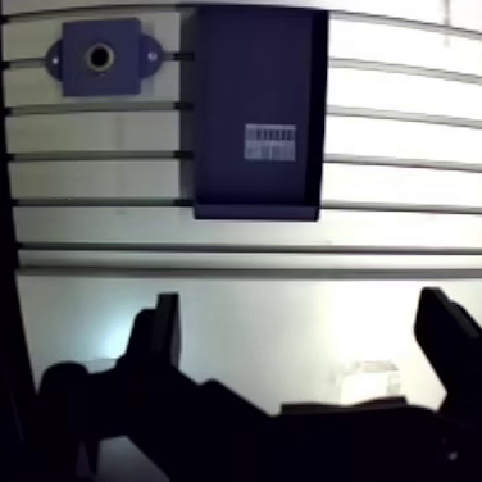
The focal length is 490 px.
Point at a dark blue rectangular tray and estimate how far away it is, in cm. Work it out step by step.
Pixel: (259, 78)
Endpoints: (191, 111), (325, 115)
Span in the image = √((325 − 191)² + (115 − 111)²) = 134 px
True span ≈ 12.9 cm
Depth = focal length × true span / span in the image = 490 × 12.9 / 134 = 47.2 cm
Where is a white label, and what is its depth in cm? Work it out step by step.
Pixel: (271, 140)
Endpoints: (244, 142), (295, 142)
Span in the image = 295 − 244 = 51 px
True span ≈ 5.2 cm
Depth = focal length × true span / span in the image = 490 × 5.2 / 51 = 50.0 cm
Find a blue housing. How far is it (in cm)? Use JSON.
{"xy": [100, 57], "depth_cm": 43.9}
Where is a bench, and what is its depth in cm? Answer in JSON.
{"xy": [468, 140], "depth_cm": 48.5}
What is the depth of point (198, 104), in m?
0.456
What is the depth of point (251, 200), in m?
0.502
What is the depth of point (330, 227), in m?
0.519
